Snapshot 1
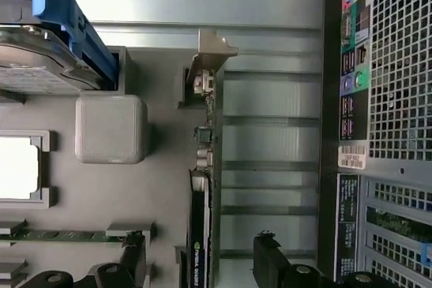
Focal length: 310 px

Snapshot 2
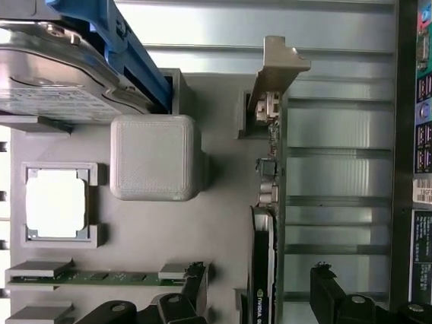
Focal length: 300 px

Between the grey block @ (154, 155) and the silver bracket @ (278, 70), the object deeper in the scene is the silver bracket.
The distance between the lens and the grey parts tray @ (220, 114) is 238 millimeters.
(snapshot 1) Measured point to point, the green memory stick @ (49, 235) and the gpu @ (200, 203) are 137 millimeters apart.
